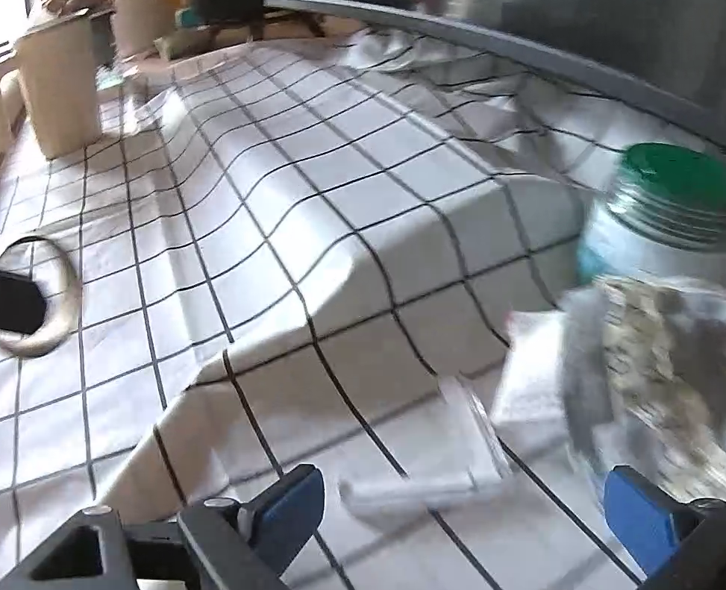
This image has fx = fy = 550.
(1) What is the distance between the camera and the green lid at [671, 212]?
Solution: 20.0 cm
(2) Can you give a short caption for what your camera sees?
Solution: Gripper over a rumpled checked cloth with scattered items
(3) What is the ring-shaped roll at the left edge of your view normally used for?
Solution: It looks like a roll of tape, which is normally used for sticking or sealing things.
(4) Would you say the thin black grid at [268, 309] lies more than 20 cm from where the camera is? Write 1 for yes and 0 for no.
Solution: 1
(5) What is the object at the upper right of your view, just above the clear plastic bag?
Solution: A container with a green screw lid
